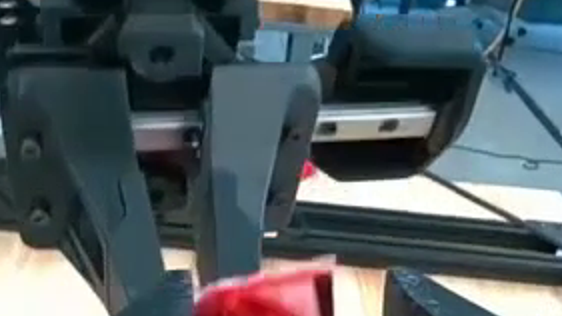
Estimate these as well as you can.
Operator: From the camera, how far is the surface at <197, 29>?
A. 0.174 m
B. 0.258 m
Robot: A. 0.174 m
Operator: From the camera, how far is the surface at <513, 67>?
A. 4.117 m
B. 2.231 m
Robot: A. 4.117 m
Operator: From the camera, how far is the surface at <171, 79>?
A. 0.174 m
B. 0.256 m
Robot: A. 0.174 m
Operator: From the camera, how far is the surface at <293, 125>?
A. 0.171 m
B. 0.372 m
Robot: A. 0.171 m
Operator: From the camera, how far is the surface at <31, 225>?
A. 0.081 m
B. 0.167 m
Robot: B. 0.167 m
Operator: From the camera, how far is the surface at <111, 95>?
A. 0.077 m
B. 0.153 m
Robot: B. 0.153 m
